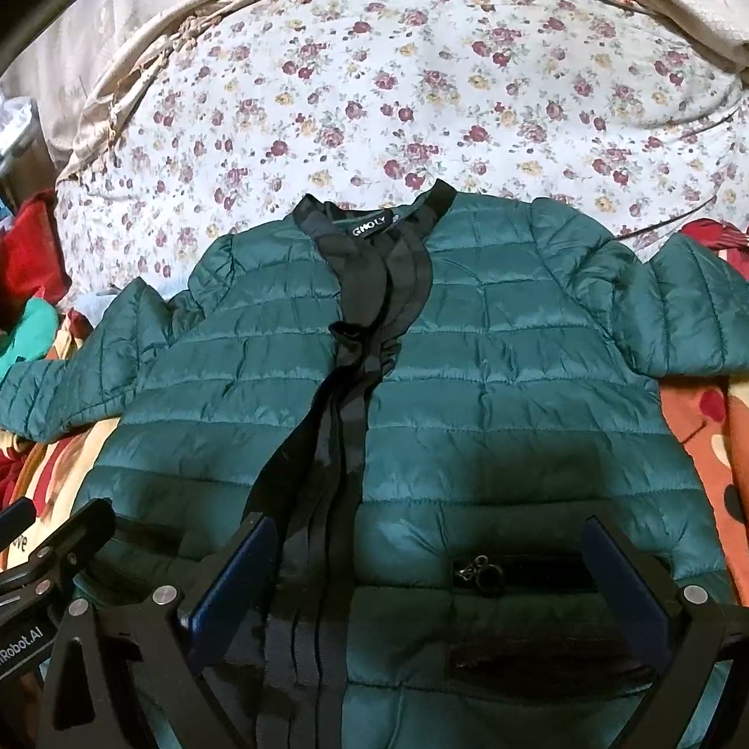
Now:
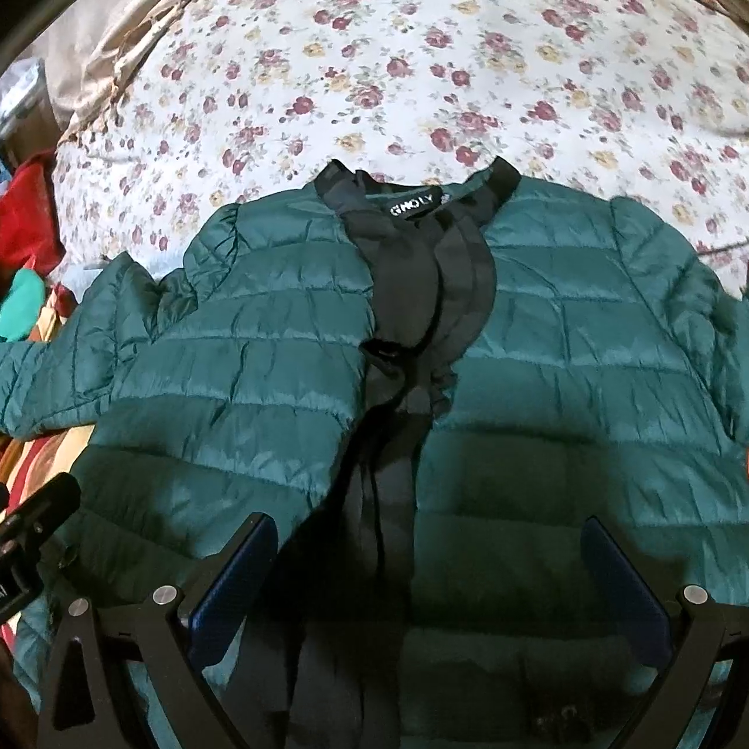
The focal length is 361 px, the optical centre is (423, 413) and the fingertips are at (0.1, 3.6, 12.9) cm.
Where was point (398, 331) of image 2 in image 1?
[358, 319]
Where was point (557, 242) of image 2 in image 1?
[482, 243]
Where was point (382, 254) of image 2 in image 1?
[347, 267]
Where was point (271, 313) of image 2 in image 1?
[265, 317]
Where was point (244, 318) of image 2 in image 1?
[244, 323]
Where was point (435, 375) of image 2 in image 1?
[384, 346]
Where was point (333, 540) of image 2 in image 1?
[309, 458]
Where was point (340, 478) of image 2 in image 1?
[314, 413]
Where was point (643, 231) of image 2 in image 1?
[556, 223]
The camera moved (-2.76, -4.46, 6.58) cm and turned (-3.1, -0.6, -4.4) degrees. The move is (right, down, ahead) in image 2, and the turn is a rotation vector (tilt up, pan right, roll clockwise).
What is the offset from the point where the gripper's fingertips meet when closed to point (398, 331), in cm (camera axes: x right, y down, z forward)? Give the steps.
Same point in image 1: (358, 319)
Lens distortion: small
Corrected for the turn = (358, 319) rotated by (3.1, 0.6, 4.4) degrees = (369, 293)
Disparity in y = 293 - 331 = -38 px
Pixels from centre = 293 - 413 = -120 px
Depth = (focal length × move down - pixels from centre × move ahead) / disparity = (361 × (-4.46) - (-120) × 6.58) / (-38) = (-1610.06 - (-789.6)) / (-38) = -820.46 / (-38) = 21.6 cm
Right of the camera = (x - centre x) × depth / focal length = (398 - 423) × 21.6 / 361 = -1.5 cm
Down from the camera = (y - centre y) × depth / focal length = (331 - 413) × 21.6 / 361 = -4.9 cm
From the fingertips = (right, down, depth) - fingertips = (-1.5, -4.9, 21.6) - (0.1, 3.6, 12.9) = (-1.6, -8.5, 8.7) cm
Between the fingers? no
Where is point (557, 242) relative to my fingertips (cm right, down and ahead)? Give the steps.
Same point in image 1: (482, 243)
Lens distortion: too large to triangulate
Depth by eye ≈ 23.5 cm
Right of the camera ≈ 10.0 cm
Down from the camera ≈ -12.7 cm
From the fingertips = (right, down, depth) - fingertips = (10.0, -12.7, 23.5) - (0.1, 3.6, 12.9) = (9.9, -16.3, 10.6) cm
Between the fingers? no
